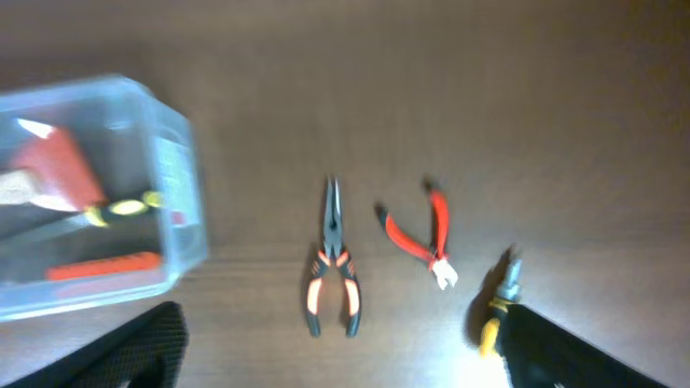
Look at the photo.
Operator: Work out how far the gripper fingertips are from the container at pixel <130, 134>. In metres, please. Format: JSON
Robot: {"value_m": 0.396}
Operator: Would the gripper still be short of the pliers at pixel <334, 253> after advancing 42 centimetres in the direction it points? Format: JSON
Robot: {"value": false}
